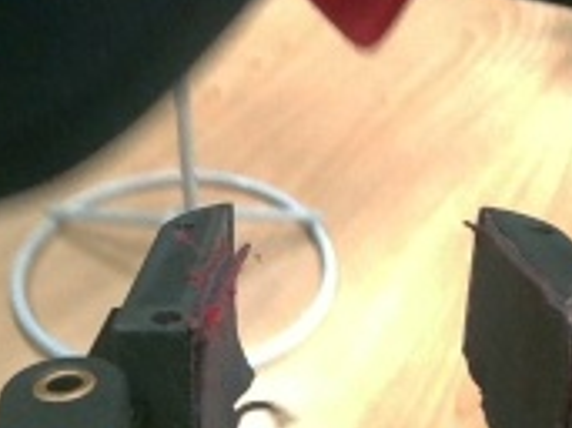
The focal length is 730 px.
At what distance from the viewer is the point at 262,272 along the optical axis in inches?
12.46

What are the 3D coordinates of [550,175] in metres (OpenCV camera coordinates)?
(0.140, -0.020, 0.386)

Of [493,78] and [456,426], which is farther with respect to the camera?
[493,78]

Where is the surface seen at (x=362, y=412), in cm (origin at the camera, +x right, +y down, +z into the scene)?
(2.8, 7.1, 25.6)

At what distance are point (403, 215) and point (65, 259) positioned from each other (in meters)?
0.159

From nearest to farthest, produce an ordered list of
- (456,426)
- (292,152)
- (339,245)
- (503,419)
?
(503,419), (456,426), (339,245), (292,152)

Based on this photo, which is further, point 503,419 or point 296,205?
point 296,205

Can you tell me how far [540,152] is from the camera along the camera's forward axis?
40.4 centimetres

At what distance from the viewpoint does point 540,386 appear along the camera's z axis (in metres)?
0.084

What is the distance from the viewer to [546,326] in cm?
8.2

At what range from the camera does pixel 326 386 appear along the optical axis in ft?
0.871

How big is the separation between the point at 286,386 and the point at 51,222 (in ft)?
0.466

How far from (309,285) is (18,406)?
24.5 cm

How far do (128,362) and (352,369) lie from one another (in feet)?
0.675

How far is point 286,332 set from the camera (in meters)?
0.283

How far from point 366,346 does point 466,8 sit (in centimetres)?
38.5

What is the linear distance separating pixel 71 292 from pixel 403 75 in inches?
10.67

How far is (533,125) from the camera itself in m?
0.430

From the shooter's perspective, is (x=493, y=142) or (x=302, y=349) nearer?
(x=302, y=349)

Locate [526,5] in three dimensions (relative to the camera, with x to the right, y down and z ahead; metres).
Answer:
(0.194, -0.168, 0.590)

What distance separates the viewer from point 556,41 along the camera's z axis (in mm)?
532

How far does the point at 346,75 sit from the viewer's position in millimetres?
476

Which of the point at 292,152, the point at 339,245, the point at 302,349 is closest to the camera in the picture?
the point at 302,349
